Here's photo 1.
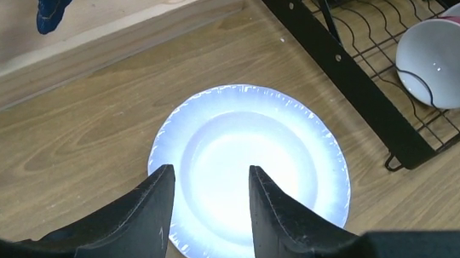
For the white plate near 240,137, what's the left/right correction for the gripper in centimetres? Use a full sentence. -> The side offset from the fingertips to the white plate near 240,137 works out to 2 centimetres right.
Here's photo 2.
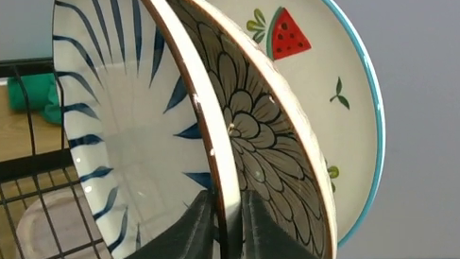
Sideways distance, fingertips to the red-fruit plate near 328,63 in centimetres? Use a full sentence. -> With respect to the gripper tips, the lateral displacement of the red-fruit plate near 328,63 is 5 centimetres right.
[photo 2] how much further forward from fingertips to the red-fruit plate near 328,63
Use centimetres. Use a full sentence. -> Projected onto the approach axis, the distance from the fingertips to the red-fruit plate near 328,63 comes to 9 centimetres.
